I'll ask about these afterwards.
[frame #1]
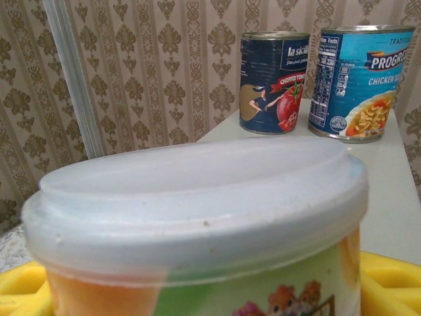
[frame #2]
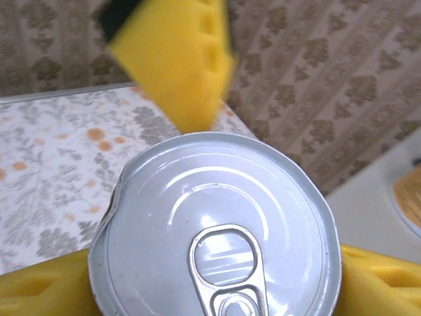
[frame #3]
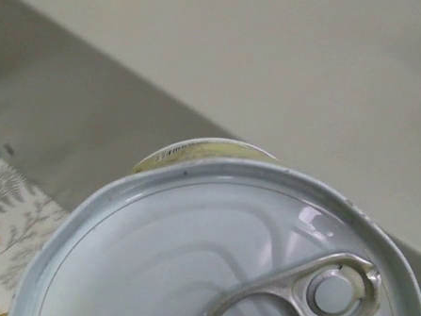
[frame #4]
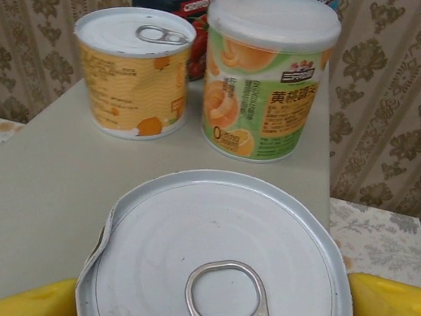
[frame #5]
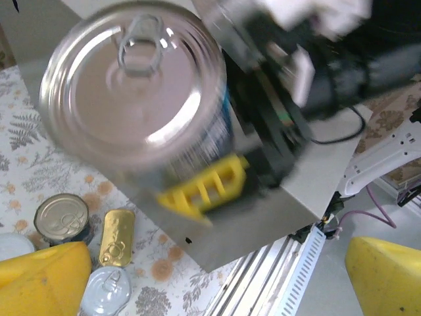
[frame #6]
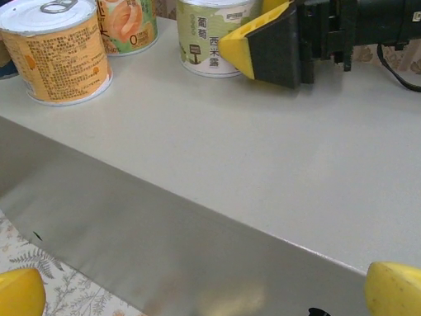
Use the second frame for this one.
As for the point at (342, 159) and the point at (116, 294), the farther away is the point at (342, 159).
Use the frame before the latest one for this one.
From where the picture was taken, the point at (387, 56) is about 0.156 m away.
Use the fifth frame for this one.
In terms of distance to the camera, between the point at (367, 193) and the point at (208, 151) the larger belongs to the point at (367, 193).
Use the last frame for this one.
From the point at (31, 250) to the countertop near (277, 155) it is 0.511 m.
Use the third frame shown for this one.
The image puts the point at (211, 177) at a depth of 0.067 m.
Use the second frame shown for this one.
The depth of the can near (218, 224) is 0.080 m.
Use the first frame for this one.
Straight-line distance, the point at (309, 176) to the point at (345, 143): 0.253 m.
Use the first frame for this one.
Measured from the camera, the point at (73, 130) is 0.864 m away.
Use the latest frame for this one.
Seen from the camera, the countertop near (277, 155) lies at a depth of 0.218 m.
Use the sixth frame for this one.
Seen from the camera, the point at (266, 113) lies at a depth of 0.249 m.
